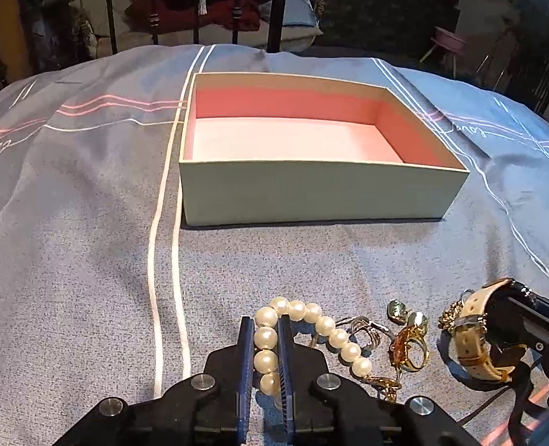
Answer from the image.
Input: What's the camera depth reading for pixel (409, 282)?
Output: 17.2 centimetres
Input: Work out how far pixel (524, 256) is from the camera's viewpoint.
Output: 19.5 centimetres
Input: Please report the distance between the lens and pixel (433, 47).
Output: 231.7 centimetres
